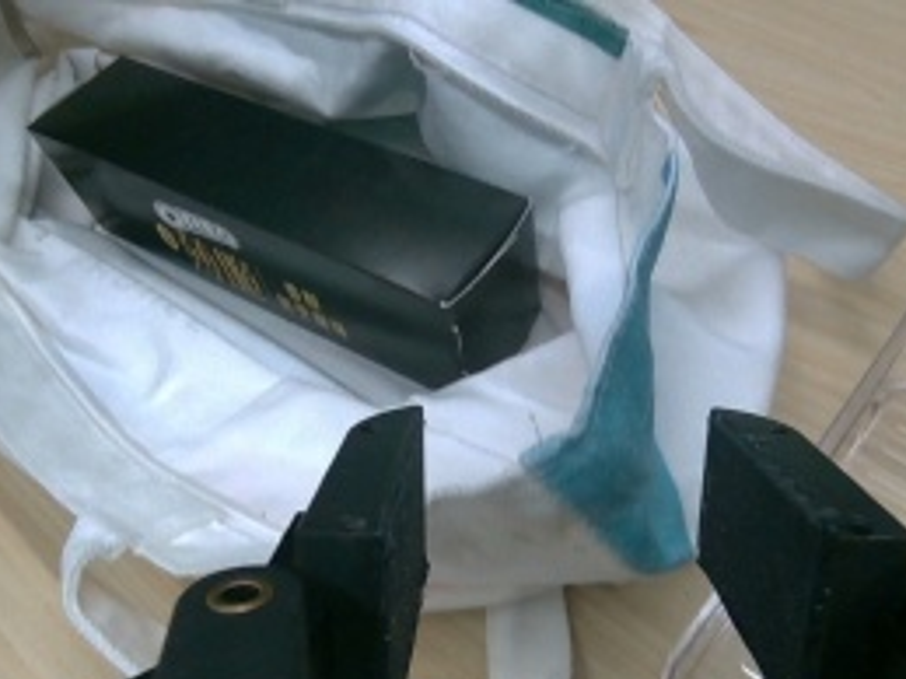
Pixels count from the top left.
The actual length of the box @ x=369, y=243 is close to 0.194 m.
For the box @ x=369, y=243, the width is 0.065 m.
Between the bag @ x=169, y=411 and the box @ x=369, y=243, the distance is 0.086 m.
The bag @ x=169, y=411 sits 0.245 m from the camera.
